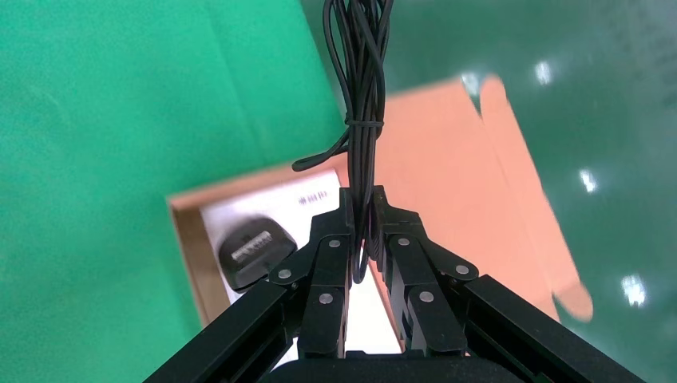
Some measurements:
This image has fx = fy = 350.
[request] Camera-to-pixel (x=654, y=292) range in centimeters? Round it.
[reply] Around 50 cm.
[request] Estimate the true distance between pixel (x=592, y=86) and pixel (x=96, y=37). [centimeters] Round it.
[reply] roughly 66 cm
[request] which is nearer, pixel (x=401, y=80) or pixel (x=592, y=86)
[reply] Pixel (x=401, y=80) is closer to the camera.
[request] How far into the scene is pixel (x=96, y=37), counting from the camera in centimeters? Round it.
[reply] Its depth is about 32 cm.
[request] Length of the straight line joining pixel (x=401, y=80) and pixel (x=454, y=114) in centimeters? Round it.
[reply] Roughly 8 cm in a straight line.
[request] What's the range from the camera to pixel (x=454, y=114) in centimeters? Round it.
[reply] That's 41 cm.
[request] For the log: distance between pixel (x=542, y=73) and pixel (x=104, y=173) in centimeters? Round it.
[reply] About 55 cm, straight-line.
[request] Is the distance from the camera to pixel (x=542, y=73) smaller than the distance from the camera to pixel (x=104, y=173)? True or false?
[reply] False
